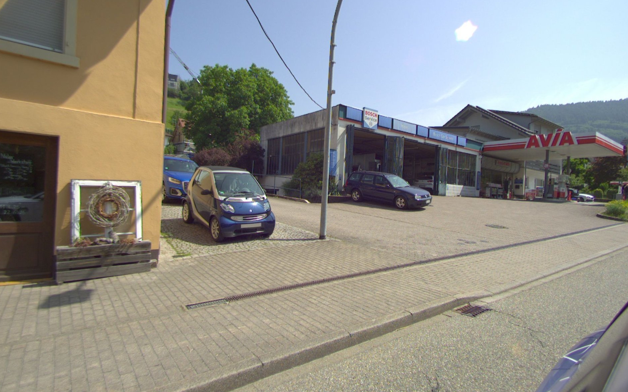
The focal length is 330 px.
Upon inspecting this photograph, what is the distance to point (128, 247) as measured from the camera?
16.5 ft

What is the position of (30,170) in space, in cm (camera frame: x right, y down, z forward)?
(-414, -36, 476)

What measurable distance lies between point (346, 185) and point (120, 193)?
12.8 m

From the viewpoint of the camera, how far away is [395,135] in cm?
2214

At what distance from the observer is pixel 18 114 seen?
4.52 m

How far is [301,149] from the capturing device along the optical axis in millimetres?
22761

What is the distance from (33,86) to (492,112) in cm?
3934

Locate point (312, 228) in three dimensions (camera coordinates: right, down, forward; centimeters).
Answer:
(-6, 89, 935)

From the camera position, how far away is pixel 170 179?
35.2ft

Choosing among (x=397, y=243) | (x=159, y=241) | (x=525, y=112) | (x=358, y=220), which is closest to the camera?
(x=159, y=241)

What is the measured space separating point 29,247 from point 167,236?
2689 mm

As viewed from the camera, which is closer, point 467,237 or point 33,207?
point 33,207

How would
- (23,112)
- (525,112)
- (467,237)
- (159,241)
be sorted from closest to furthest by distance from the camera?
(23,112), (159,241), (467,237), (525,112)

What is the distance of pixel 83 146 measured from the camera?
4981 mm

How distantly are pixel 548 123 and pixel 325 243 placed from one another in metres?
40.9

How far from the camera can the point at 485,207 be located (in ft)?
58.5

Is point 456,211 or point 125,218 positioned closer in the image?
point 125,218

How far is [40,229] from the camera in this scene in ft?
15.9

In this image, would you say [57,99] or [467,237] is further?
[467,237]

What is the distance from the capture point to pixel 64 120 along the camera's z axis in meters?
4.84

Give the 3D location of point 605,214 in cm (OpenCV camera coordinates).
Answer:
(1495, 89, 1733)

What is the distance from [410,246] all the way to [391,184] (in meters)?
7.61

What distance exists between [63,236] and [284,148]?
20.2 meters
